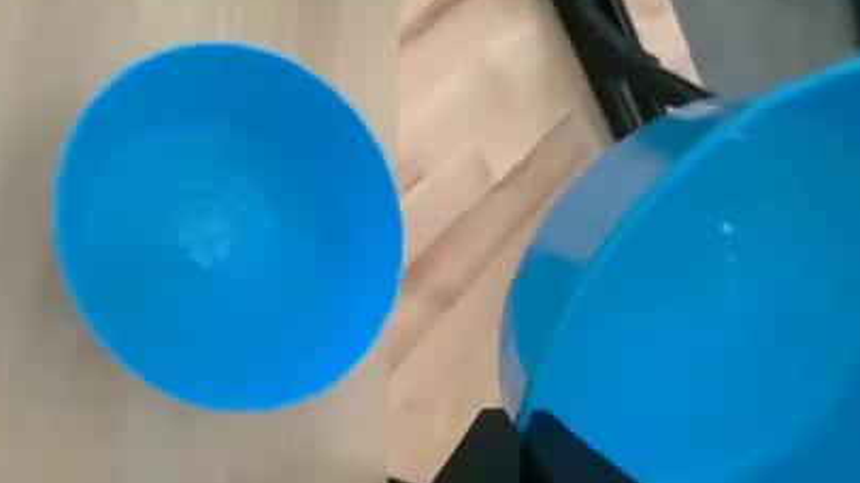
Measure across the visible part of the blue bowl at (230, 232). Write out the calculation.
True size ≈ 11.4 cm
Opposite edges: (228, 43), (228, 409)
Apparent size = 409 - 43 = 366 px
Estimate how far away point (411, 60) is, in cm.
50.7
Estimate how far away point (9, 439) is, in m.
0.220
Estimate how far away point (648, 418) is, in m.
0.157
